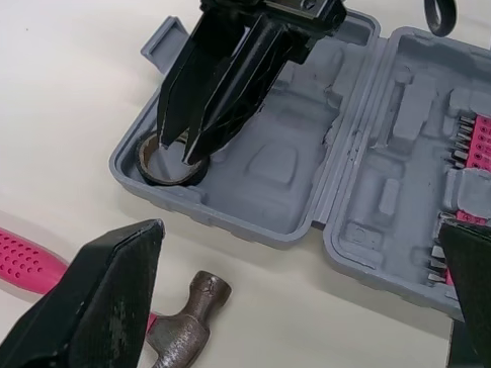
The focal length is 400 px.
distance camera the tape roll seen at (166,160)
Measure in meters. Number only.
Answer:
0.239
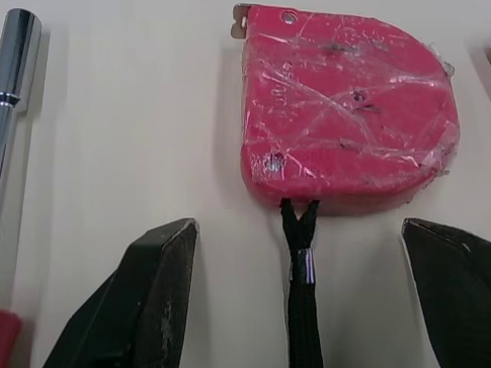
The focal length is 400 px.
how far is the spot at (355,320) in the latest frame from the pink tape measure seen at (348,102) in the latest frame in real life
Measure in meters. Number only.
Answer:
0.055
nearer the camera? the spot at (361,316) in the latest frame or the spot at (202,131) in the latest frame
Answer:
spot at (361,316) in the latest frame
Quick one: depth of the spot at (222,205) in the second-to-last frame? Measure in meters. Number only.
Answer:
0.229
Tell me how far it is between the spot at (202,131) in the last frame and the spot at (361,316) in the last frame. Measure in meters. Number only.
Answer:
0.066
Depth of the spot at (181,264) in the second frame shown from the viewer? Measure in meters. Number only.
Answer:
0.095
